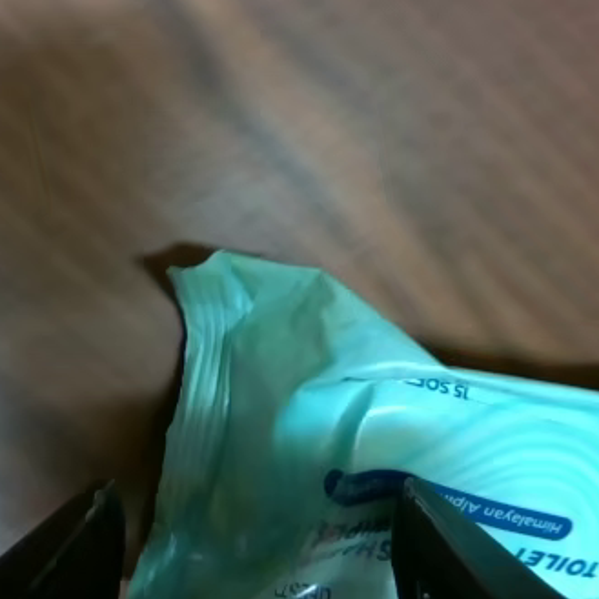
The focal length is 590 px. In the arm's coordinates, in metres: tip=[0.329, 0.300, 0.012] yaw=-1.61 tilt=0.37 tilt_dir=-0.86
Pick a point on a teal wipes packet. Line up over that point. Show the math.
Teal wipes packet: pixel (406, 461)
Spot straight below the gripper: (247, 497)
Gap right in the picture ~ 0.026 m
Gap up in the picture ~ 0.006 m
Picture right, in the arm's axes = (cos(yaw), sin(yaw)) = (cos(-1.61), sin(-1.61)) = (-0.039, -0.999)
Picture up, in the arm's axes = (-sin(yaw), cos(yaw)) = (0.999, -0.039)
Move = gap right * picture right + gap up * picture up = 0.026 * (-0.039, -0.999) + 0.006 * (0.999, -0.039) = (0.005, -0.026) m
New position = tip + move = (0.329, 0.300) + (0.005, -0.026) = (0.334, 0.274) m
Distance to move = sqrt(0.005**2 + (-0.026)**2) = 0.026 m
Already lined up (within 0.02 m)? 0.026 >= 0.02, so no
